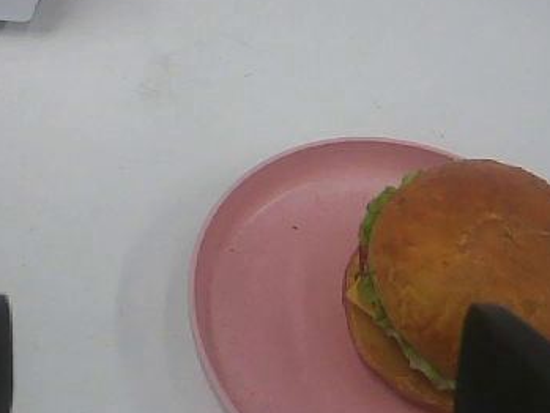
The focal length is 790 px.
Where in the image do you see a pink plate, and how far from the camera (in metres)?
(276, 319), 0.392 metres

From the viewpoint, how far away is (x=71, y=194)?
437 millimetres

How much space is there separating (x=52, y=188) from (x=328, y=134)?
6.64 inches

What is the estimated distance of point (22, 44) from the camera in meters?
0.511

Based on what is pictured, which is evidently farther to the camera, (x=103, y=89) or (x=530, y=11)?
(x=530, y=11)

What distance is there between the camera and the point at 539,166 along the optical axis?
1.601 ft

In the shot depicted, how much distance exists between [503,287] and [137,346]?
0.174 m

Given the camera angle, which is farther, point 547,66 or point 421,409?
point 547,66

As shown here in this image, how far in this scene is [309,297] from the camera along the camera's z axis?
402 millimetres

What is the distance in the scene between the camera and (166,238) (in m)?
0.424

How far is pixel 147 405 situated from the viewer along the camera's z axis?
36.5 centimetres

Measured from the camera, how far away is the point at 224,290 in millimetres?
398

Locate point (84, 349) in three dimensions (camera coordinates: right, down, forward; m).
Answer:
(-0.091, 0.068, 0.379)

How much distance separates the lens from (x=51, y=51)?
510 mm

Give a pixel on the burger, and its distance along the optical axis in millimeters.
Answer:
(481,273), 314 millimeters

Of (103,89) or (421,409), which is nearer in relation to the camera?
(421,409)

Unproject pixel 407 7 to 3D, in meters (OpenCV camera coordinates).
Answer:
(0.098, -0.147, 0.577)

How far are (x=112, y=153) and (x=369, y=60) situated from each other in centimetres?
19.0

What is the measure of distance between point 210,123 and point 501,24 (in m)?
0.239
